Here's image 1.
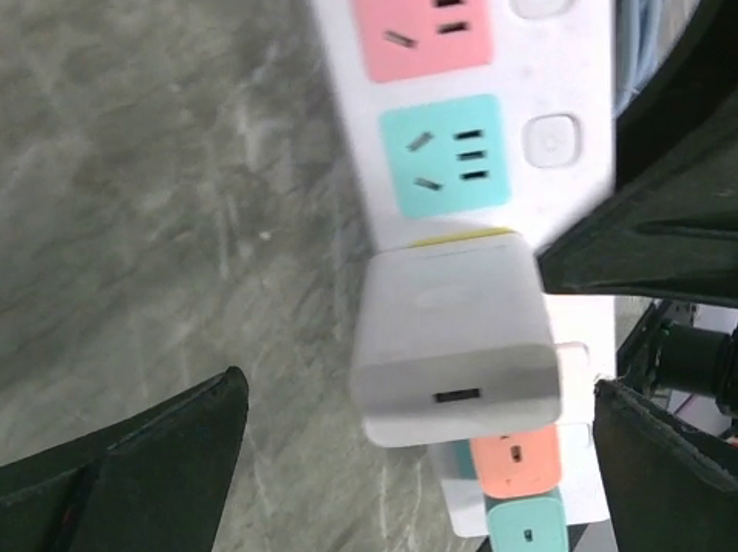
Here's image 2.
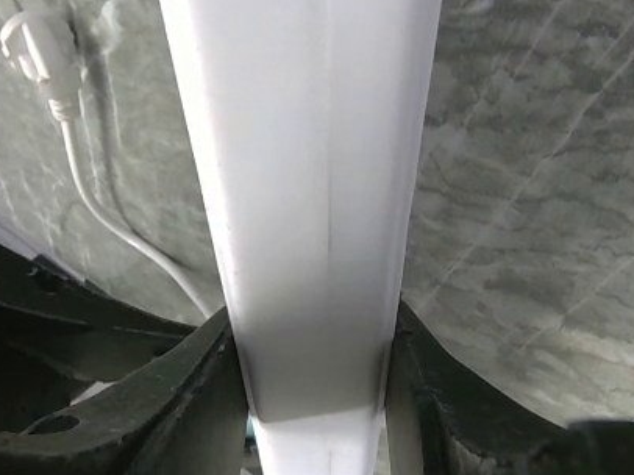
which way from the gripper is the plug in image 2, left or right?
left
